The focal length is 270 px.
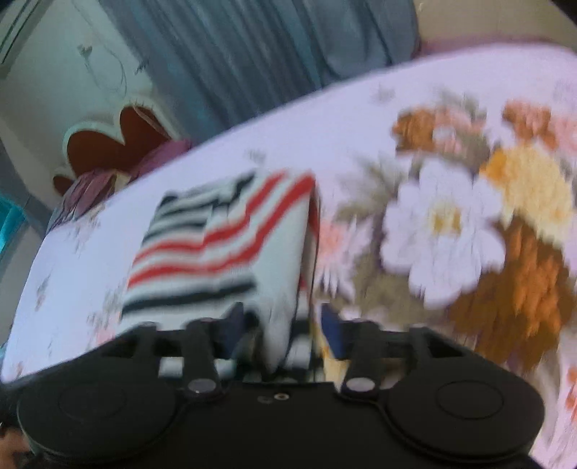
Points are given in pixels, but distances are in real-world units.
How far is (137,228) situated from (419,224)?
44.1 centimetres

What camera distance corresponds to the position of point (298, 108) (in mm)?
422

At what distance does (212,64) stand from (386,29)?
0.91 metres

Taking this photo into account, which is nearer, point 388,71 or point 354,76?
point 388,71

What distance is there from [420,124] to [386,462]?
0.34 metres

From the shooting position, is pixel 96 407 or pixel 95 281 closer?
pixel 96 407

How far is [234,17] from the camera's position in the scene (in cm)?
94.8

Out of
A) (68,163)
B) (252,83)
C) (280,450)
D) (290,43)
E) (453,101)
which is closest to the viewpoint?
(280,450)

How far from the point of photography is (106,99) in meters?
1.25

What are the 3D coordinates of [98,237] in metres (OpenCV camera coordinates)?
(-0.415, -0.016, 0.501)

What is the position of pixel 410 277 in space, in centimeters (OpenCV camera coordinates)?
(9.5, 2.5, 18.3)

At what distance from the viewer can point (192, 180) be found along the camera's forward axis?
1.429 feet

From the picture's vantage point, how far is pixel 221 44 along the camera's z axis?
1.07 m

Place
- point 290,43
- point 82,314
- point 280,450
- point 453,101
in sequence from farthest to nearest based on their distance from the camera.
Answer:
point 290,43 → point 82,314 → point 453,101 → point 280,450

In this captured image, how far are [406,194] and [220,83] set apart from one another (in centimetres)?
138.3

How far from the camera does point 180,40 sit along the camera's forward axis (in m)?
1.02

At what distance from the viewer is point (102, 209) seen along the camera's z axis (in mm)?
591

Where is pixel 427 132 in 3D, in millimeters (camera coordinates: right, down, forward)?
(169, -130, 261)

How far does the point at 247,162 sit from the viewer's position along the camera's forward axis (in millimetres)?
386

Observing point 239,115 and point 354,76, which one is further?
point 239,115

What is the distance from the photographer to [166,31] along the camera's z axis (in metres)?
0.97

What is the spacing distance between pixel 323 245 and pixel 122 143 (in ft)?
5.95

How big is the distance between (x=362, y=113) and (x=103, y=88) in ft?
5.63
